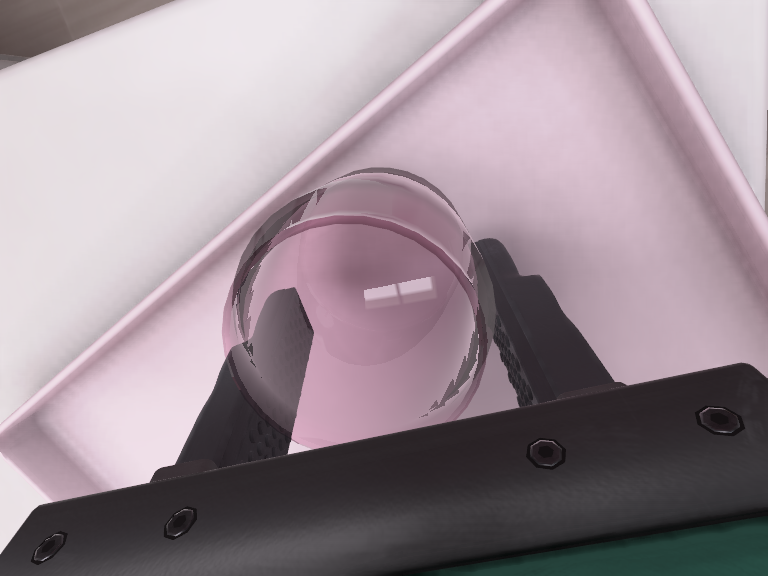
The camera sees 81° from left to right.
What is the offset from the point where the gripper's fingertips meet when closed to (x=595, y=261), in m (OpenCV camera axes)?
(0.076, -0.010, 0.010)

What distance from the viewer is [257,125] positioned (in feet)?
0.573

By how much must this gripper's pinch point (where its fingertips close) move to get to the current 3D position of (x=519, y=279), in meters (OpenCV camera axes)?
(0.034, -0.003, -0.037)

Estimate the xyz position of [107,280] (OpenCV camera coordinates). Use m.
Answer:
(-0.135, -0.004, 0.218)

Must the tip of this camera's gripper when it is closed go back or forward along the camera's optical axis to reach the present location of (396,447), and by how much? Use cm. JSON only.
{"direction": "back", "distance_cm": 8.9}

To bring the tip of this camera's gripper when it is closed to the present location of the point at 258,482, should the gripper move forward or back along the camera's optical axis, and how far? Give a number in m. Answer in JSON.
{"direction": "back", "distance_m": 0.088}

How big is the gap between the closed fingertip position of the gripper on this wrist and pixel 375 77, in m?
0.076

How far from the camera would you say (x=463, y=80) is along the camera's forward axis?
15.1 cm

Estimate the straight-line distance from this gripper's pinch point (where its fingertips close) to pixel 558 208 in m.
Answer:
0.068

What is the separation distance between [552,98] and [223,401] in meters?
0.136

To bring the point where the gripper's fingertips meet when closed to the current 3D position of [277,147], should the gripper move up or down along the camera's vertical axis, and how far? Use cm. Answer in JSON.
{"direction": "up", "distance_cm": 5.6}

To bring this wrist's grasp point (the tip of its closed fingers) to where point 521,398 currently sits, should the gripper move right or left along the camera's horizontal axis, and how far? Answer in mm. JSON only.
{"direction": "right", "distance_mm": 29}

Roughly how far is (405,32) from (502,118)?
0.145ft

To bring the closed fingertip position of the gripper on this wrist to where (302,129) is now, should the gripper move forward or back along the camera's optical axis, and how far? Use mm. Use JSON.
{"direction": "forward", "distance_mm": 19}

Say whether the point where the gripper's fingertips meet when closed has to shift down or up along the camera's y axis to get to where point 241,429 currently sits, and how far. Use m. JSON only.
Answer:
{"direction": "down", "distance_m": 0.030}

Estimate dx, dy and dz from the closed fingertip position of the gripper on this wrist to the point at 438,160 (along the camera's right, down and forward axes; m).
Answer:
(0.019, -0.047, 0.009)

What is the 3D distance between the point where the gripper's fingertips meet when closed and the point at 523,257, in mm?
55

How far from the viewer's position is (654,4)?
13.5cm

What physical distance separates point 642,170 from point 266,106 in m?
0.137

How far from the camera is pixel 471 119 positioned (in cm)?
15.5
